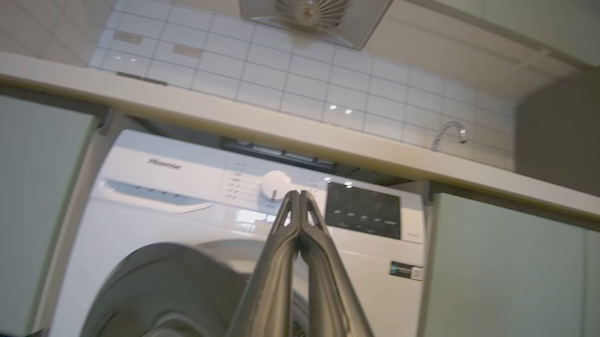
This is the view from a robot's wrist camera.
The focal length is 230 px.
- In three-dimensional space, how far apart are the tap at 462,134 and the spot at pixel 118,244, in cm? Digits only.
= 111.4
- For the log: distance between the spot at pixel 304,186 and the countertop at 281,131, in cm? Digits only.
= 10.3
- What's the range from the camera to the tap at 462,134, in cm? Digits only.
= 90.3
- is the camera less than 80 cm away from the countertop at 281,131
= Yep
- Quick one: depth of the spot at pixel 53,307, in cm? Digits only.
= 33.5
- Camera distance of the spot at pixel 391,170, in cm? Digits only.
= 41.3
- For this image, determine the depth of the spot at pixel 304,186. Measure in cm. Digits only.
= 39.9
